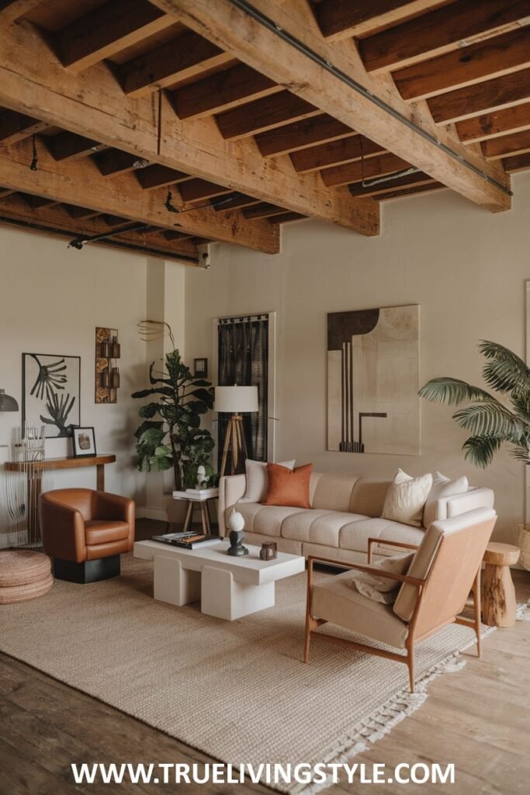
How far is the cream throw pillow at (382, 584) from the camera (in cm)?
336.7
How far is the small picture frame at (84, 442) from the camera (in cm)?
707.0
